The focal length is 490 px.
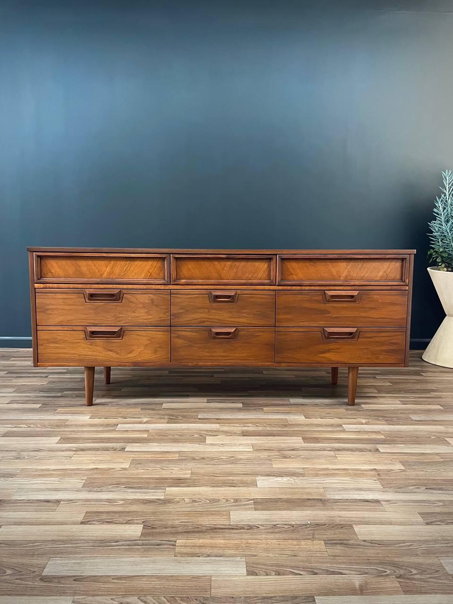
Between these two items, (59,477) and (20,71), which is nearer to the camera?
(59,477)

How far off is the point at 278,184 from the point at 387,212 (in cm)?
71

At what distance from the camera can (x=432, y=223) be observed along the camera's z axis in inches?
111

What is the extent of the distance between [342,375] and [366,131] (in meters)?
1.51

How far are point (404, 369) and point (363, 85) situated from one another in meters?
1.71

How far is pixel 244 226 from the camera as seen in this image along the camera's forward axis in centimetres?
301

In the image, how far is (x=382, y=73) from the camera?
2.94 m

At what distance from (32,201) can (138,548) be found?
2.46m

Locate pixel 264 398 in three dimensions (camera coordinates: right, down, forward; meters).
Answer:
(0.17, 0.44, 2.21)

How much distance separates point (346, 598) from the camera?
0.96 m

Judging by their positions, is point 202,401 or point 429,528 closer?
point 429,528

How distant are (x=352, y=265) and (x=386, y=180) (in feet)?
4.19

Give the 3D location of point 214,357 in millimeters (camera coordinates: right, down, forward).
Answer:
(-48, 233, 2023)

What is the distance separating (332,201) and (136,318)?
1.61m

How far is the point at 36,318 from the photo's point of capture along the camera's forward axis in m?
1.98

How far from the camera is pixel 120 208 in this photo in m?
3.00

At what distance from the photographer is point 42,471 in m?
1.47

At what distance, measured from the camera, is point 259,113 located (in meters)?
2.94

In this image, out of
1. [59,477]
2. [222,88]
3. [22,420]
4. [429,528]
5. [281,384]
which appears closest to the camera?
[429,528]

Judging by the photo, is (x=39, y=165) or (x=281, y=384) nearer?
(x=281, y=384)

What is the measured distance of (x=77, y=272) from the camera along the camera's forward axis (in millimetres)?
1976

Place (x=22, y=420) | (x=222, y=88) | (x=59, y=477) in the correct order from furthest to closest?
(x=222, y=88) → (x=22, y=420) → (x=59, y=477)

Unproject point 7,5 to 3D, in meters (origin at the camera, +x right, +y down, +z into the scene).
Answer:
(-1.31, -1.76, 2.89)
